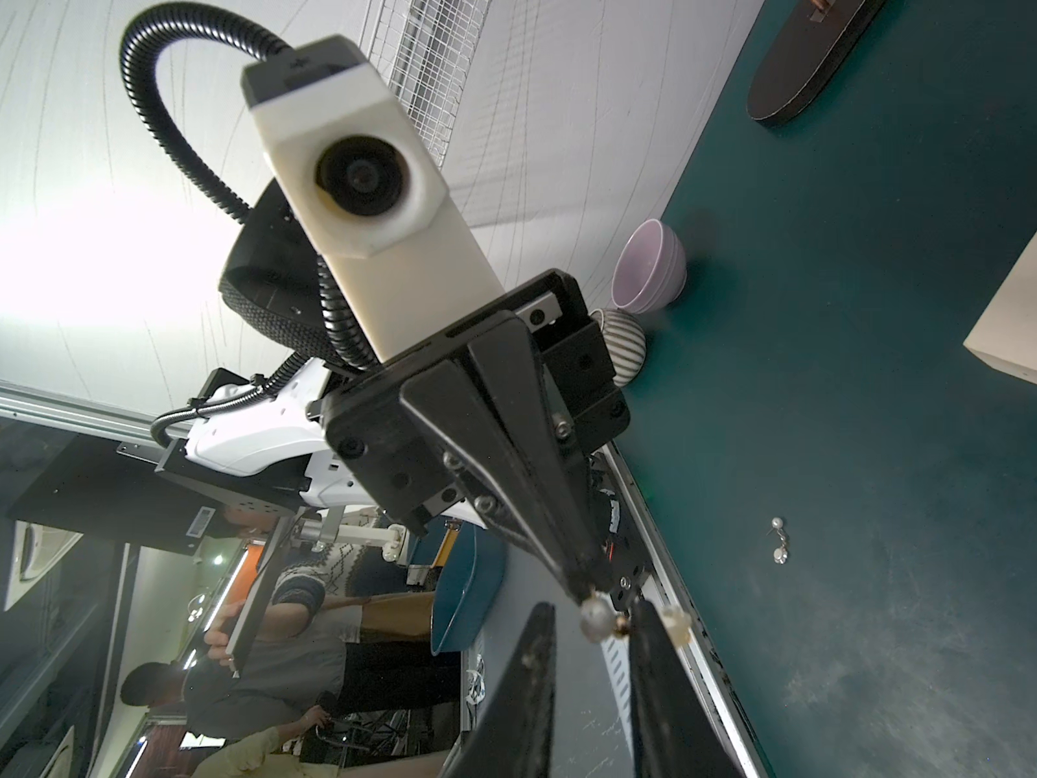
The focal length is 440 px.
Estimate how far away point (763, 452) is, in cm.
36.9
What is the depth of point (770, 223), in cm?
44.8
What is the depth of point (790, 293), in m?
0.40
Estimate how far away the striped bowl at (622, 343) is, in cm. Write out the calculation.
Physical size ≈ 8.7 cm
Opposite edges: (612, 308), (636, 376)
Size in the image = √((636 − 612)² + (376 − 308)²) = 72 px
Distance from the camera = focal length × physical size ÷ size in the image = 440 × 8.7 ÷ 72 = 53.2 cm
